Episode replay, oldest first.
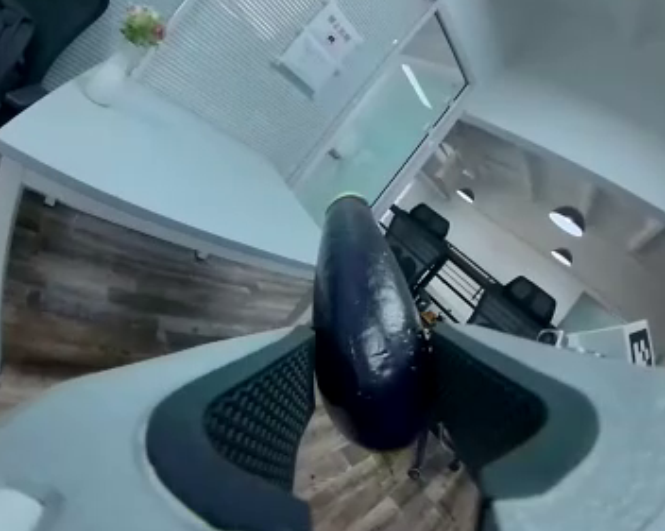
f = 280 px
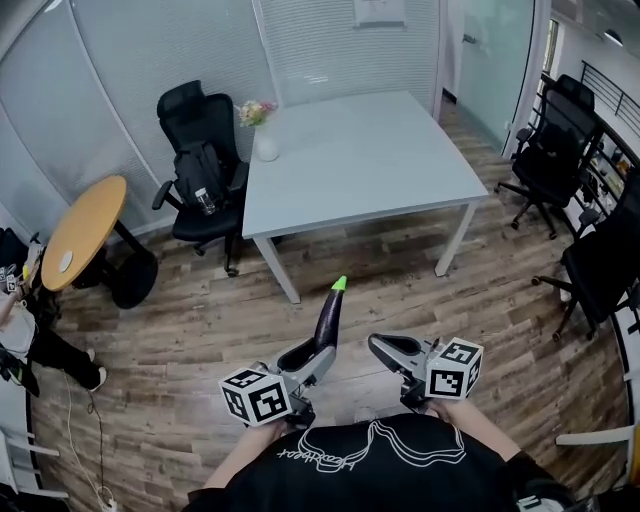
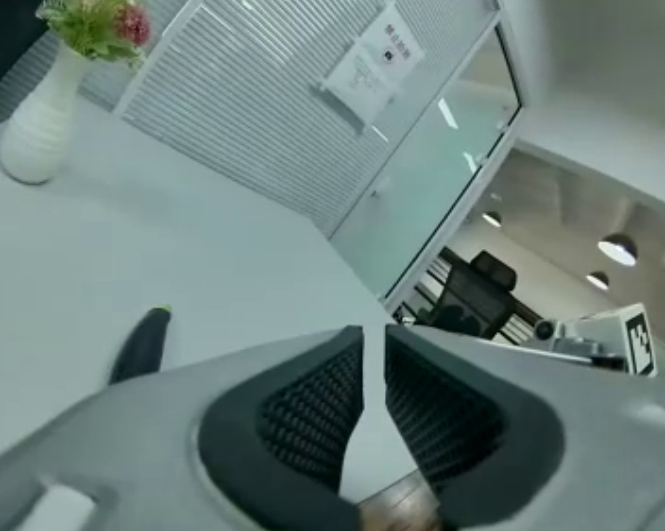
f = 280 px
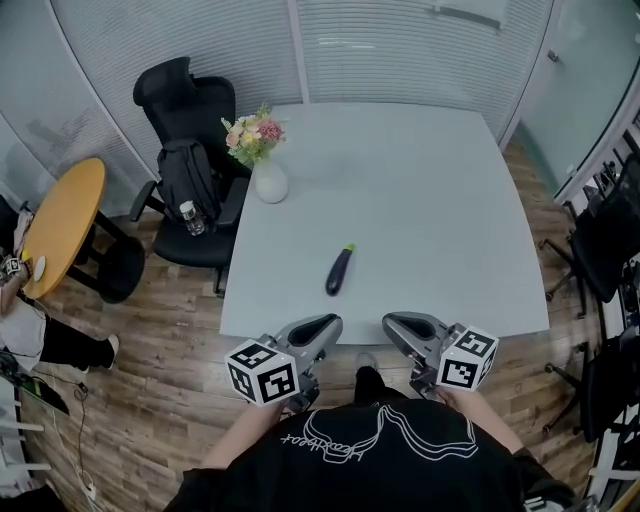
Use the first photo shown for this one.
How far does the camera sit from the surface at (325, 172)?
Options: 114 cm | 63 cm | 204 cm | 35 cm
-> 204 cm
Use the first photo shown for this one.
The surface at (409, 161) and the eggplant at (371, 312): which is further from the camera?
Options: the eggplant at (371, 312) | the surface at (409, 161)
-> the surface at (409, 161)
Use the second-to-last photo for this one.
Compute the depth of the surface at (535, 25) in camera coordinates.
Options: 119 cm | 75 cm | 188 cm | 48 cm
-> 119 cm
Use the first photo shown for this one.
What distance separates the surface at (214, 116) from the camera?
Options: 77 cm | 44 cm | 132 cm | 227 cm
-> 132 cm
